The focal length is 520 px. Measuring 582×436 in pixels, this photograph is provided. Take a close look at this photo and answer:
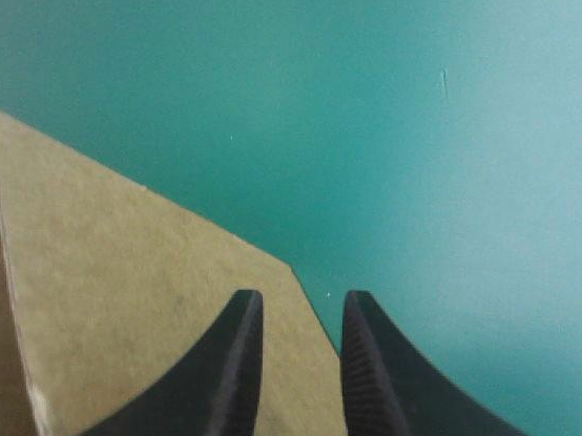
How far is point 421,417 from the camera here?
0.073 m

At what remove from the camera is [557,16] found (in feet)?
0.842

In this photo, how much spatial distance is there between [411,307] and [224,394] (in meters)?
0.189

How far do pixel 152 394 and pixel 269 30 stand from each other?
0.961ft

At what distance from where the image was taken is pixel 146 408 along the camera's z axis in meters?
0.074

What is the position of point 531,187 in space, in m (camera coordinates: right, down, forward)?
(0.112, -0.014, 0.243)

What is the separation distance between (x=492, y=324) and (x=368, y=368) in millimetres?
167

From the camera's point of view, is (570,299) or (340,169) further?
(340,169)

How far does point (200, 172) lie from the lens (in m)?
0.327

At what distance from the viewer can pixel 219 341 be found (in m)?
0.094

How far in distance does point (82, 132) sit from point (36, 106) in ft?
0.202

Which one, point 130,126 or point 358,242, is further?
point 130,126

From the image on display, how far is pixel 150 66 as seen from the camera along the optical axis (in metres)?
0.368

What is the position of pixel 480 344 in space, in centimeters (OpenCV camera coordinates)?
(8.5, 5.6, 23.7)

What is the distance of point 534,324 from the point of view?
0.754 ft

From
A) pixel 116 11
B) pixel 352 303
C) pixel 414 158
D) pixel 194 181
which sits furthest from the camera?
pixel 116 11

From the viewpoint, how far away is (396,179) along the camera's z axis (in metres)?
0.272

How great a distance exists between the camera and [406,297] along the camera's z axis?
256 mm

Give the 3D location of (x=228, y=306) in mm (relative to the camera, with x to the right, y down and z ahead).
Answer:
(-13, 18, 108)

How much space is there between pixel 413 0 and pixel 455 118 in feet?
0.260

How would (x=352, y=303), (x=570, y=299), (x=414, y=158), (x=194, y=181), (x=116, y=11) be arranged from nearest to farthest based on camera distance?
(x=352, y=303), (x=570, y=299), (x=414, y=158), (x=194, y=181), (x=116, y=11)

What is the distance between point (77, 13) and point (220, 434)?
0.432m
